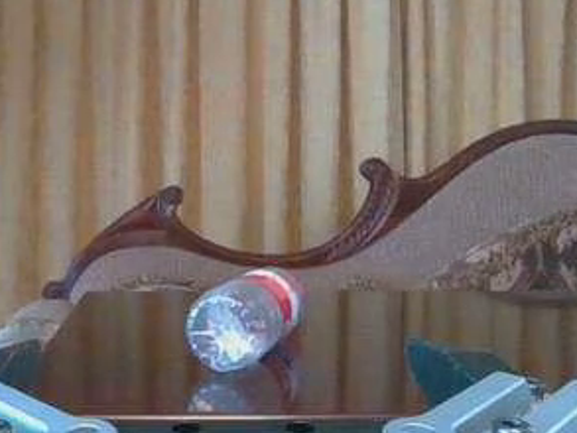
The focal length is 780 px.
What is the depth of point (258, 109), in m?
2.63
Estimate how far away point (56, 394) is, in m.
0.54
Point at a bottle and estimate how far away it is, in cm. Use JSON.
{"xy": [243, 315], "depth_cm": 58.3}
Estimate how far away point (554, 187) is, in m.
2.05
